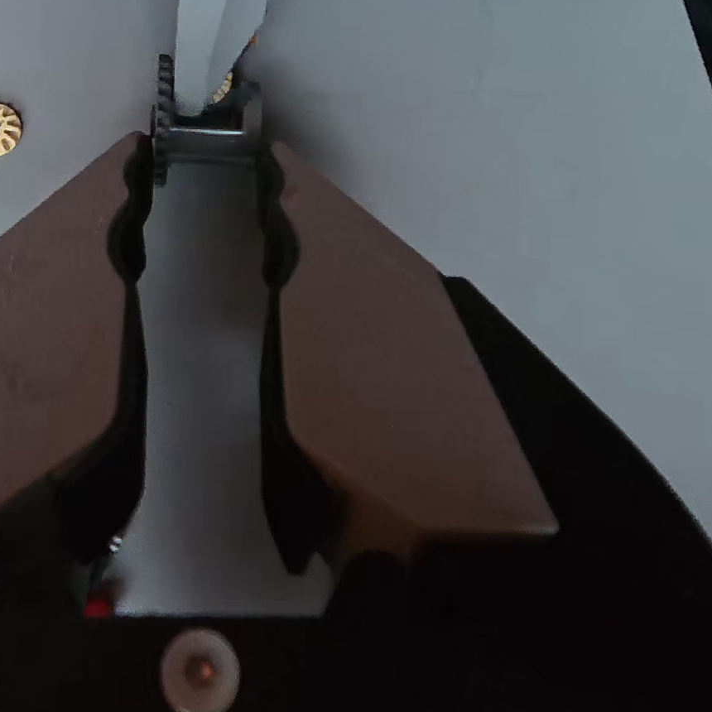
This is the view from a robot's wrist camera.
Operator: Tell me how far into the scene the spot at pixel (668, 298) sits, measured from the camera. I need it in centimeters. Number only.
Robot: 18.1
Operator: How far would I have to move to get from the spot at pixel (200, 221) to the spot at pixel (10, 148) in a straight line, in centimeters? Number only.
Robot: 4.9
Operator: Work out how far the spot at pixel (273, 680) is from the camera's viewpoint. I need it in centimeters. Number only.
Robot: 5.6
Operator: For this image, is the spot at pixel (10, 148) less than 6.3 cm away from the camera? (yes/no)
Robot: no
